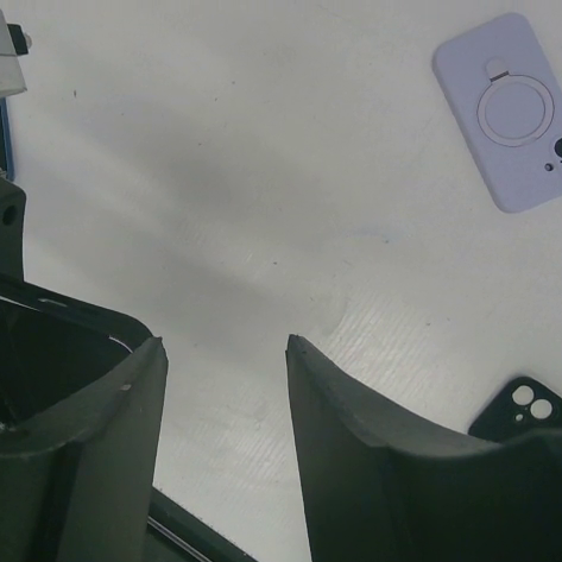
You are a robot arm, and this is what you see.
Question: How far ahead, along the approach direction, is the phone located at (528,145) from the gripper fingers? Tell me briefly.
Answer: 9.5 inches in the pointing direction.

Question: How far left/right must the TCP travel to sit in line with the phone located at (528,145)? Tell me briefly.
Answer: 9.4 inches to the right, more or less.

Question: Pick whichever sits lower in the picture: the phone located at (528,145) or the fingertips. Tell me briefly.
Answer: The fingertips are lower in the picture.

